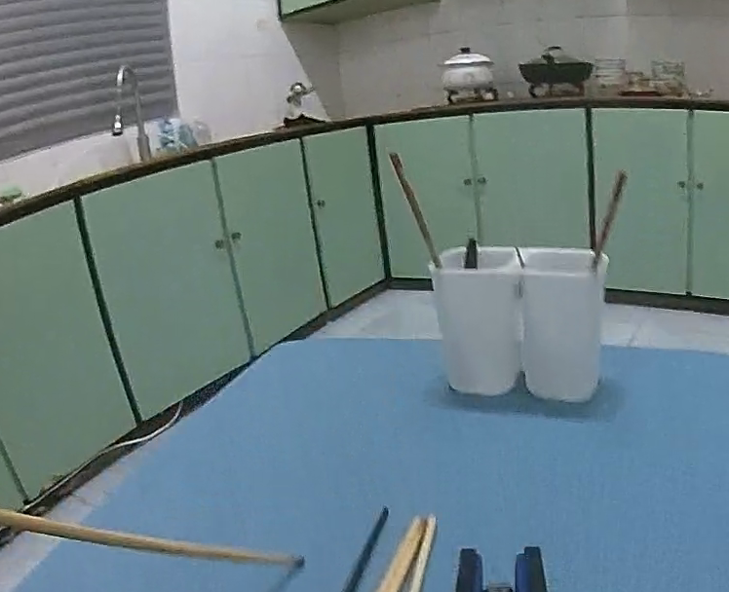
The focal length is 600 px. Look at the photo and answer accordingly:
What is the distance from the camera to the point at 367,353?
694 millimetres

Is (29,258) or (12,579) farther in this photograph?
(29,258)

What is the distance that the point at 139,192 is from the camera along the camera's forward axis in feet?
5.512

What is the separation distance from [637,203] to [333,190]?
117.7cm

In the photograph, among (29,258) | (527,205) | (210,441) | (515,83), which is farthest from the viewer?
(515,83)

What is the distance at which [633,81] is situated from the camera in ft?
6.656

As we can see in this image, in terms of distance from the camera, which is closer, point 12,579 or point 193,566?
point 193,566

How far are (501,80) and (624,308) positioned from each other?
1.286 meters

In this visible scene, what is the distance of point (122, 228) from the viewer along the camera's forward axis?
1642 millimetres

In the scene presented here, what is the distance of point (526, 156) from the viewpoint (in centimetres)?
219.9

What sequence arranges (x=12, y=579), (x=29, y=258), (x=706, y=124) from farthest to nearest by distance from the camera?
(x=706, y=124), (x=29, y=258), (x=12, y=579)

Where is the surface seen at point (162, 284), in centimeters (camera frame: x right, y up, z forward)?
(-62.1, 5.4, 176.4)

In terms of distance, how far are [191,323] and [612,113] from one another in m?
1.593

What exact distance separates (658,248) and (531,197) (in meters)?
0.525

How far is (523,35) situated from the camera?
2566mm

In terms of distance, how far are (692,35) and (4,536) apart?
3.020 m

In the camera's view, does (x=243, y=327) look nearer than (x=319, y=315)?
Yes

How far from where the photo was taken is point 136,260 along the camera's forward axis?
1.690 metres

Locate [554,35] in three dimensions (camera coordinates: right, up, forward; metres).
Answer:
(0.792, 1.237, 2.485)

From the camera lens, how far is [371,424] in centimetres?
53.4

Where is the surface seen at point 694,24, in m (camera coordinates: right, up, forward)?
(1.301, 1.242, 2.098)

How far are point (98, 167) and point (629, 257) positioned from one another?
2.040 m

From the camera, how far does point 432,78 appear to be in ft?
9.538
